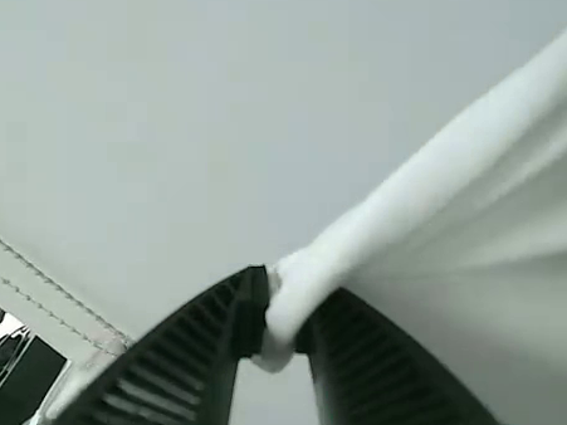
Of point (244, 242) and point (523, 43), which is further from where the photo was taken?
point (244, 242)

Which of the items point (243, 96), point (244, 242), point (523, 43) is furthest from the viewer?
point (244, 242)

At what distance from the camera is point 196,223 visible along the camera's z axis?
0.577 metres

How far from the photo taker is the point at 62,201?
0.583 m

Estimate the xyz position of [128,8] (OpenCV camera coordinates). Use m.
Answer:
(-0.132, -0.175, 0.485)

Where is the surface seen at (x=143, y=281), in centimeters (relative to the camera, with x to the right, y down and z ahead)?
(-14.8, 7.2, 61.5)

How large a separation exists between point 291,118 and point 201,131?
0.086 metres

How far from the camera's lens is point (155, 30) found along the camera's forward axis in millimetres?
495

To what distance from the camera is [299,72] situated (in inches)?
19.74

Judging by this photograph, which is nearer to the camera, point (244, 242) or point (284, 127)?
point (284, 127)

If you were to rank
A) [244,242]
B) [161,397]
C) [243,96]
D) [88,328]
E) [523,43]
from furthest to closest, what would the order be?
[88,328] → [244,242] → [243,96] → [523,43] → [161,397]

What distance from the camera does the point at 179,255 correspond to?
596mm

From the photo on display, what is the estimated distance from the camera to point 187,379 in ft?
0.316

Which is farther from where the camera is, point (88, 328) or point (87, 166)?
point (88, 328)

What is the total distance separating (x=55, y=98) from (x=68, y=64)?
36 millimetres

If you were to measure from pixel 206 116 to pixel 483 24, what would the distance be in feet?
0.843

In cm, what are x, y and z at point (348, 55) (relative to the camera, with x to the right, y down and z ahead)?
(5.7, -13.7, 49.0)

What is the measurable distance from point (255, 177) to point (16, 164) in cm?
23.6

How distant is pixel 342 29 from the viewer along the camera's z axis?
48.1 centimetres

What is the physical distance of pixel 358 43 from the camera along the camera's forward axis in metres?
0.484

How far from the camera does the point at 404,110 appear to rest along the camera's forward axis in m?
0.505

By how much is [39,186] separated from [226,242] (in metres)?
0.194

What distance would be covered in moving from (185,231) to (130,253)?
0.067 m
